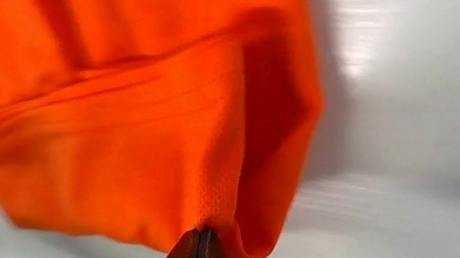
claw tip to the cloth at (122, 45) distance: 9.1 centimetres
